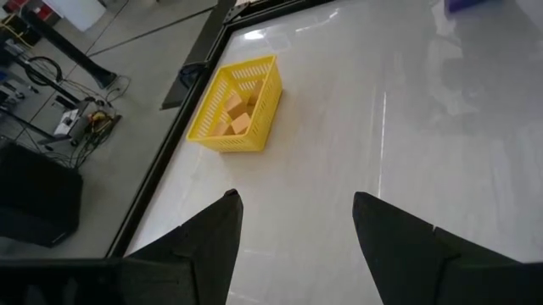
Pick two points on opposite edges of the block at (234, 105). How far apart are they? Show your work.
Physical size ≈ 3.3 cm
Edges: (226, 111), (243, 100)
Size in the image = √((243 − 226)² + (111 − 100)²) = 20 px
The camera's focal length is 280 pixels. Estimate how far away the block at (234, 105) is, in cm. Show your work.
Distance from the camera = focal length × physical size ÷ size in the image = 280 × 3.3 ÷ 20 = 46.2 cm
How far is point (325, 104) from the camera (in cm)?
39.7
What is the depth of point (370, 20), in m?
0.45
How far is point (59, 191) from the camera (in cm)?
220.7
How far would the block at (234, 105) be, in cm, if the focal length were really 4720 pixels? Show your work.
Distance from the camera = focal length × physical size ÷ size in the image = 4720 × 3.3 ÷ 20 = 778.8 cm
